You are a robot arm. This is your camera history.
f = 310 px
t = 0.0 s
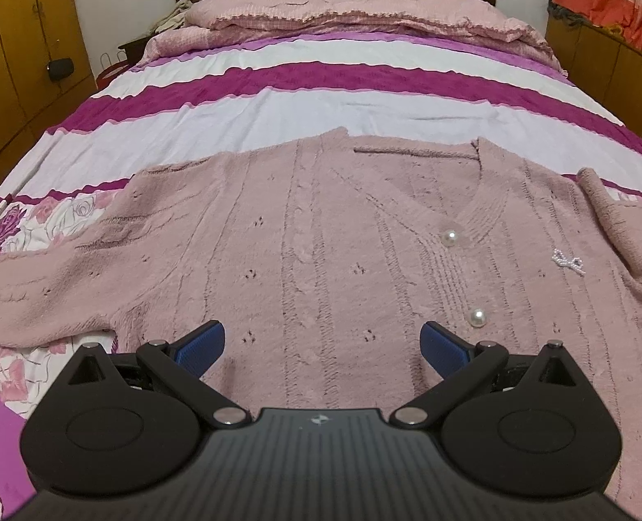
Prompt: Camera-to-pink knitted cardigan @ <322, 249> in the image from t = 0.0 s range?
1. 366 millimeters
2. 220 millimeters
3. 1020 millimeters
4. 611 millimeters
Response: 2

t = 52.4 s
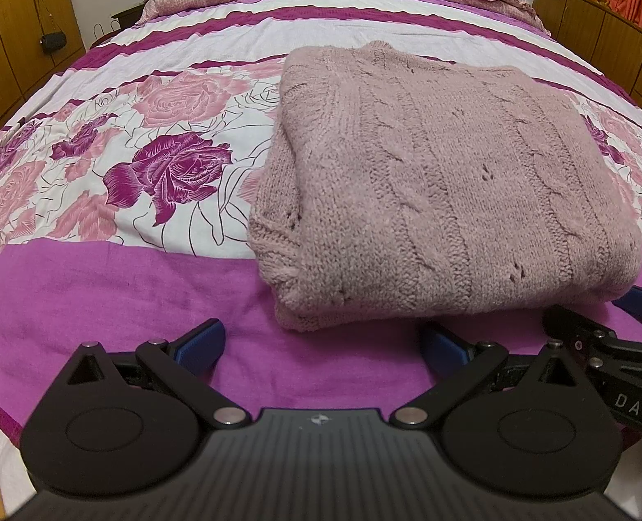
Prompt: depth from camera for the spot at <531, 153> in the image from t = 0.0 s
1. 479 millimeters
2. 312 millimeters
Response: 2

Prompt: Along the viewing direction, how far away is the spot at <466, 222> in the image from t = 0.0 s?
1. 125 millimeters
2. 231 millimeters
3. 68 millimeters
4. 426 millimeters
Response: 2

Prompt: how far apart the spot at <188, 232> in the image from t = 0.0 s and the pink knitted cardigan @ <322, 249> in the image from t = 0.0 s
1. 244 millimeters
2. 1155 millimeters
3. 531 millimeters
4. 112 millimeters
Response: 4

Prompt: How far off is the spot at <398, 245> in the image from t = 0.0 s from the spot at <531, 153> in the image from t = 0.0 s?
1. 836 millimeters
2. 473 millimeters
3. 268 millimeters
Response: 3

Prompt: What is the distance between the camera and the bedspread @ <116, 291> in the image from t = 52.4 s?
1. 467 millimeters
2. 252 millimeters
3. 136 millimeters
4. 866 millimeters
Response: 3

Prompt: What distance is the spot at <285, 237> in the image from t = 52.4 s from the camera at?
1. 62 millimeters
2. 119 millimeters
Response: 2

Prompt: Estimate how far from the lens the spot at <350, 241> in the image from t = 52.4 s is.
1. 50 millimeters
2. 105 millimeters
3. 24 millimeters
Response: 2

